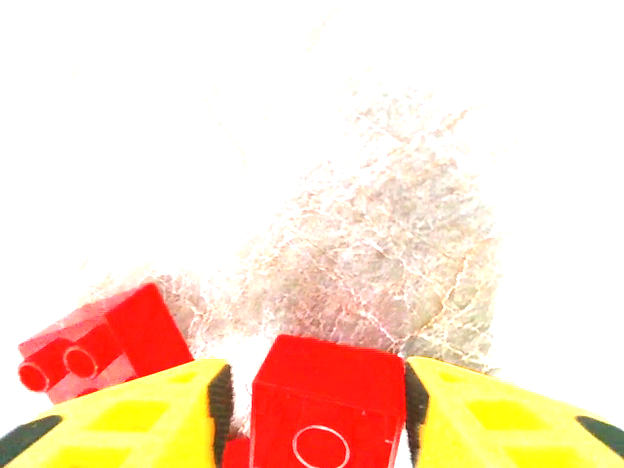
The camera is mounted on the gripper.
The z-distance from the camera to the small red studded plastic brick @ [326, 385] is 3.1 inches.
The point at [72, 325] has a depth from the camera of 3.7 inches.
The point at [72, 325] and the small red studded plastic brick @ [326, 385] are 2.5 inches apart.
